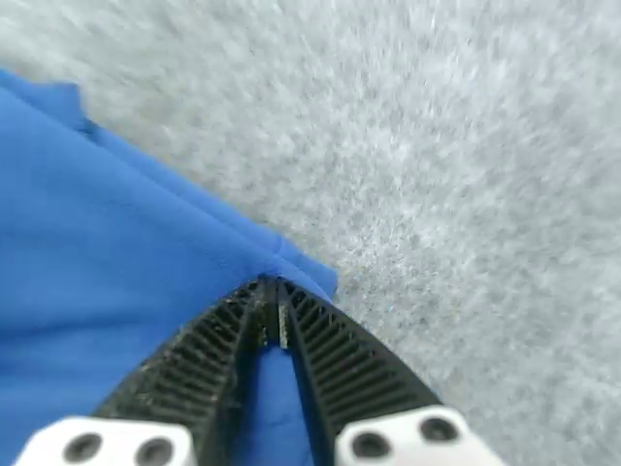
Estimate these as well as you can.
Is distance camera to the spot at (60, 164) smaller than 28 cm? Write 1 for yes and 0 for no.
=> 1
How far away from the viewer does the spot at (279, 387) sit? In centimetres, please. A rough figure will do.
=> Approximately 12 cm.
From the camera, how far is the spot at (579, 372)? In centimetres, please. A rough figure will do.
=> It's roughly 15 cm from the lens.
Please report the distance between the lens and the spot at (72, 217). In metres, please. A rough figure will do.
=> The camera is 0.13 m from the spot at (72, 217).
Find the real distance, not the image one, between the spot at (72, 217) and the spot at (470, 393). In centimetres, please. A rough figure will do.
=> I'd say 14 cm.
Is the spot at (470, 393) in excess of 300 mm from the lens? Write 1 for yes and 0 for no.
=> 0
